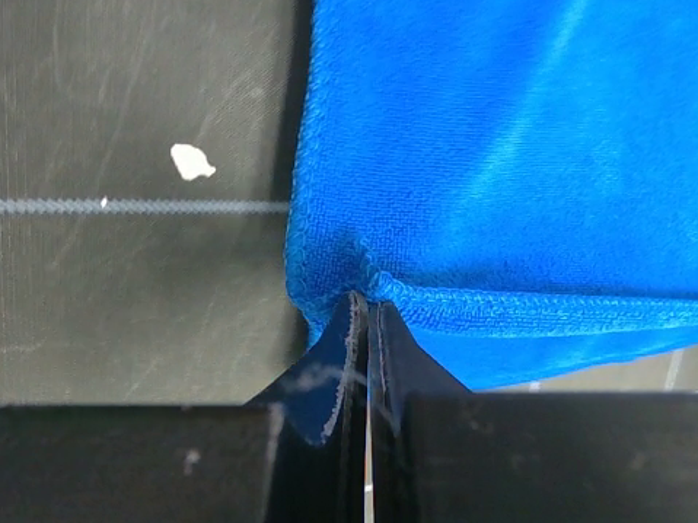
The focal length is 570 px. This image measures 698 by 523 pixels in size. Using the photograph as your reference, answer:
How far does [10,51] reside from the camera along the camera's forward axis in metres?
0.127

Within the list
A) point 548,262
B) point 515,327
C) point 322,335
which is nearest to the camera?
point 322,335

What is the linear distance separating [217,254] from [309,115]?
47 millimetres

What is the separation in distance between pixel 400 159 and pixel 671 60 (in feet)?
0.445

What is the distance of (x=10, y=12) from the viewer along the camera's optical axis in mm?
125

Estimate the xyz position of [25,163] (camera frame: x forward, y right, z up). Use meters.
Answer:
(0.135, -0.075, 0.023)

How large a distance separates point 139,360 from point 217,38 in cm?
8.9

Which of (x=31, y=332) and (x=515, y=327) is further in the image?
(x=515, y=327)

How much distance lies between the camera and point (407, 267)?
186mm

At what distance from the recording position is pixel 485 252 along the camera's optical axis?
0.201 metres

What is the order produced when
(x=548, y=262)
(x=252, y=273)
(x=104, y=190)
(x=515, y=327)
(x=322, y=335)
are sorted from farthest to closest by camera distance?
(x=548, y=262) → (x=515, y=327) → (x=252, y=273) → (x=104, y=190) → (x=322, y=335)

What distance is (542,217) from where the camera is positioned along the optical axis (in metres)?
0.212

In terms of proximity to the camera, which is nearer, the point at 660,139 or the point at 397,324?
the point at 397,324

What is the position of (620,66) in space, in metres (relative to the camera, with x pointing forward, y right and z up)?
(0.213, 0.105, 0.076)

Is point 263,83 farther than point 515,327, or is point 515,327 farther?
point 515,327

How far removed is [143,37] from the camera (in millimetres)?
138

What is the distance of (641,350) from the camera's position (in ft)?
0.868

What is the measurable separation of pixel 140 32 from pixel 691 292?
0.833 feet

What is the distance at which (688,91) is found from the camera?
23.4cm

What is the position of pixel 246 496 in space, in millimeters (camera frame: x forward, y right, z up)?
(32, -6, -13)

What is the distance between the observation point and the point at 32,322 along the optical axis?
0.481 ft

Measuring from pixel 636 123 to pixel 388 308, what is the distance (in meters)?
0.157

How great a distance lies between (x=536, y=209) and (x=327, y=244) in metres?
0.086
